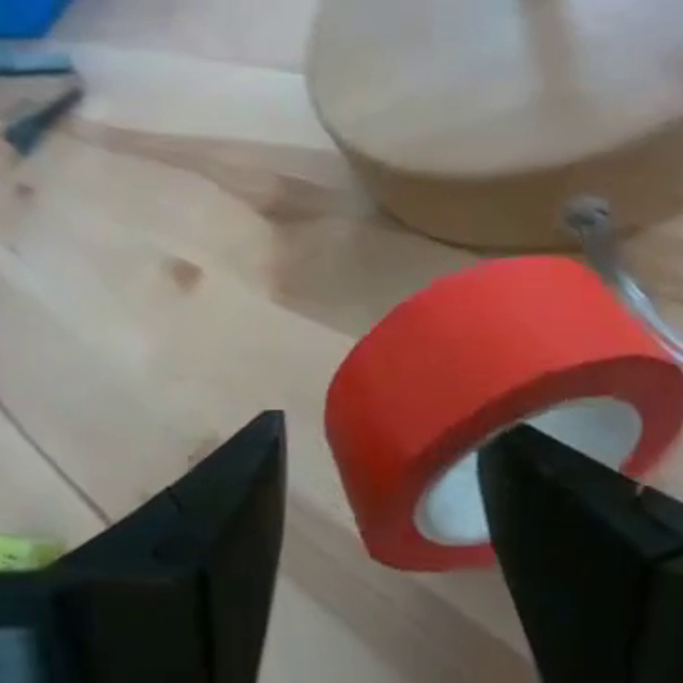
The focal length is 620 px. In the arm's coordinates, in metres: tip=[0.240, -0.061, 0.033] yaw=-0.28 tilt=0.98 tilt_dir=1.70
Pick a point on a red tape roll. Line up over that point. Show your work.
Red tape roll: pixel (501, 387)
Spot straight below the gripper: (395, 443)
Error right in the picture ≈ 0.024 m
Error up in the picture ≈ 0.000 m
Picture right, in the arm's axes = (cos(yaw), sin(yaw)) = (cos(-0.28), sin(-0.28)) = (0.961, -0.276)
Picture up, in the arm's axes = (-sin(yaw), cos(yaw)) = (0.276, 0.961)
Move = error right × picture right + error up × picture up = 0.024 × (0.961, -0.276) + 0.000 × (0.276, 0.961) = (0.023, -0.007) m
New position = tip + move = (0.240, -0.061) + (0.023, -0.007) = (0.263, -0.068) m
Distance to move = √(0.023² + (-0.007)²) = 0.024 m
Lined up to begin with (within 0.02 m)? 0.024 ≥ 0.02, so no
